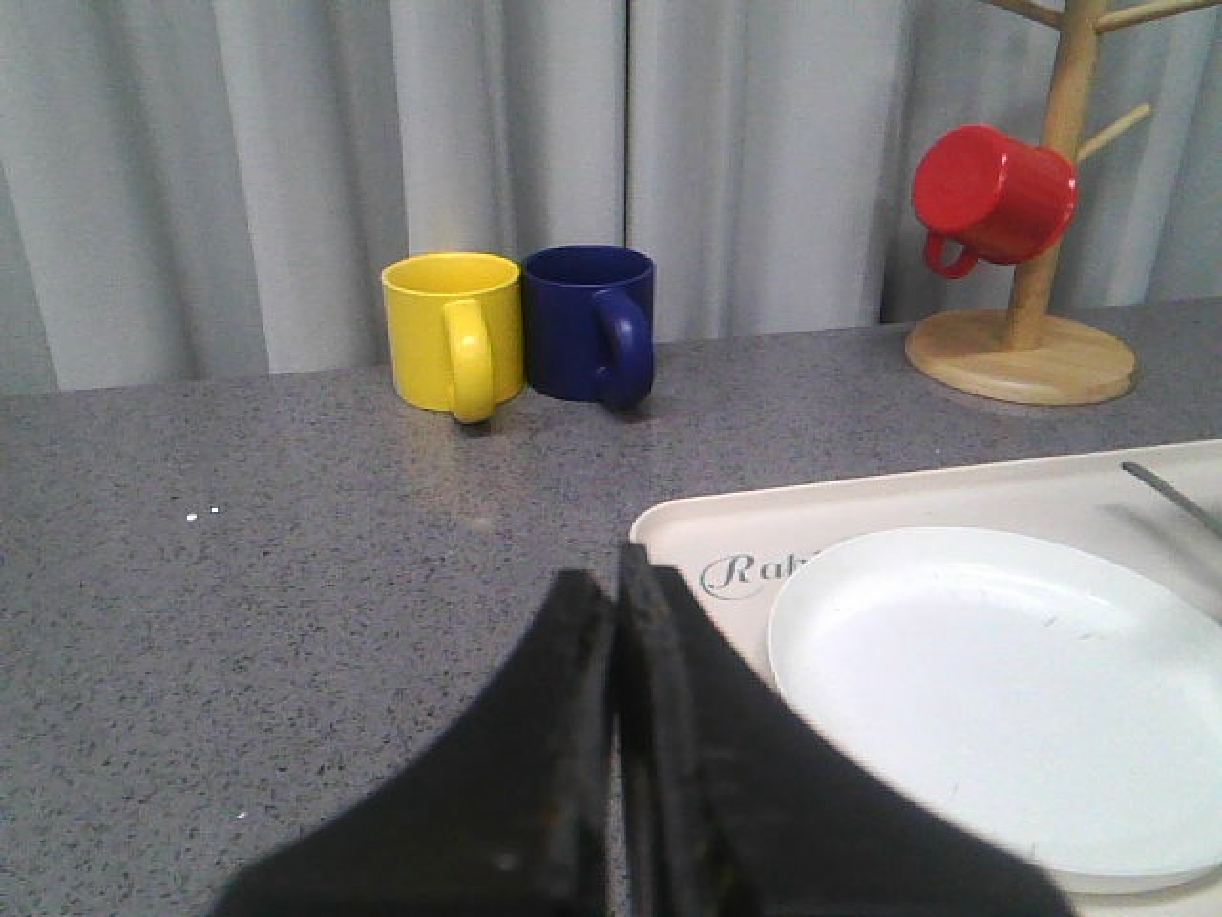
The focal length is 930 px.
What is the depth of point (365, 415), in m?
0.60
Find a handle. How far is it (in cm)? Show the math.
Location: (464, 316)
Edge pixels: (463, 301), (476, 421)
Apparent span = sqrt((476 - 463)**2 + (421 - 301)**2) = 121 px
True span ~ 7.2 cm
Depth = focal length * true span / apparent span = 930 * 7.2 / 121 = 55.3 cm
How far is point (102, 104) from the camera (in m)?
0.58
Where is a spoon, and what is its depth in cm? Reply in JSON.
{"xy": [1135, 469], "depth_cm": 50.4}
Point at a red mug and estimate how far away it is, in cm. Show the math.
Location: (990, 191)
Edge pixels: (917, 210), (1076, 178)
Apparent span = sqrt((1076 - 917)**2 + (210 - 178)**2) = 162 px
True span ~ 9.3 cm
Depth = focal length * true span / apparent span = 930 * 9.3 / 162 = 53.4 cm
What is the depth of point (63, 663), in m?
0.39
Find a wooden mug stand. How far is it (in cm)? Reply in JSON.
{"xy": [1024, 354], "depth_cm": 64.7}
